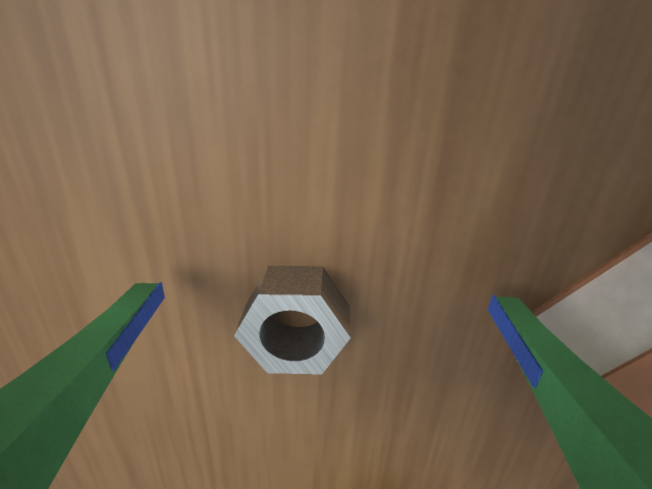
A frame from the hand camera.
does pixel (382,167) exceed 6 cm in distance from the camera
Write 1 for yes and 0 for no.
1
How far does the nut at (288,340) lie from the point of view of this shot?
Approximately 12.9 cm
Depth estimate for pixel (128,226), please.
Approximately 11.9 cm
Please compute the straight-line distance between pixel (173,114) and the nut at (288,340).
Approximately 8.0 cm
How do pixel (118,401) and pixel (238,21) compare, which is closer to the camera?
Pixel (238,21)
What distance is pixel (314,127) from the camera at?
Approximately 10.3 cm
